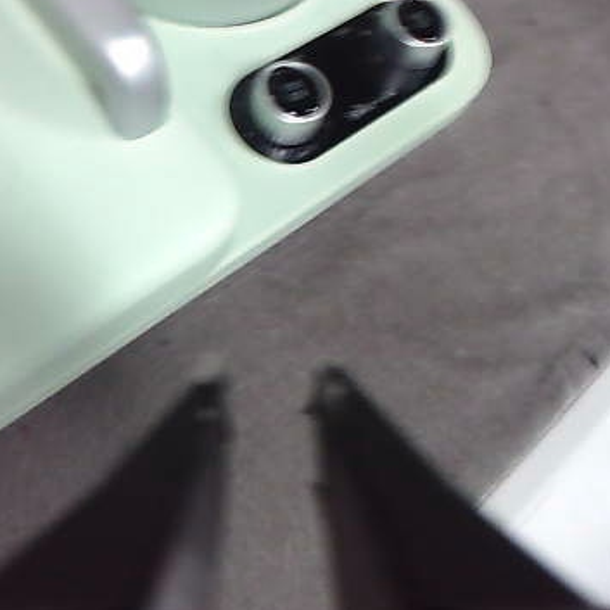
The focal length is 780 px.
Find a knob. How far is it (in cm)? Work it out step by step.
Pixel: (289, 92)
Opposite edges: (291, 61), (291, 146)
Span in pixels = 146 - 61 = 85 px
Physical span ≈ 3.9 cm
Depth = focal length × physical span / span in pixels = 780 × 3.9 / 85 = 35.8 cm
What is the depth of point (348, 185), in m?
0.347
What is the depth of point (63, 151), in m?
0.282
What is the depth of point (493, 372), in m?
0.390
